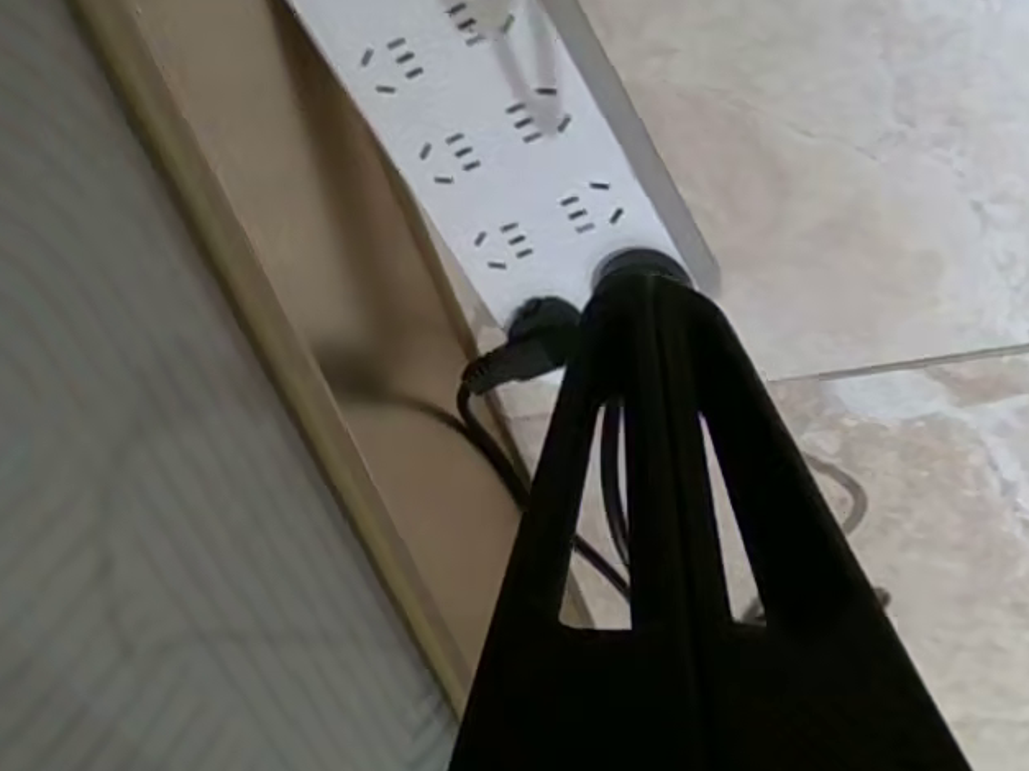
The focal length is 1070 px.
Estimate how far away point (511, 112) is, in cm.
42.3
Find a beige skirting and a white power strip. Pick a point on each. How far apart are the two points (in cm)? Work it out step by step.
Beige skirting: at (228, 163), depth ~ 39.5 cm
White power strip: at (473, 112), depth ~ 42.8 cm
Offset across the image ~ 9.2 cm
Depth offset = 42.8 - 39.5 = 3.3 cm
Straight-line distance = sqrt(offset across the image**2 + depth offset**2) = sqrt(9.2**2 + 3.3**2) = 9.8 cm
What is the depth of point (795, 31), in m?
0.41
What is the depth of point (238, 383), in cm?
39.2
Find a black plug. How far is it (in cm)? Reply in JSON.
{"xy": [524, 337], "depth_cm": 47.2}
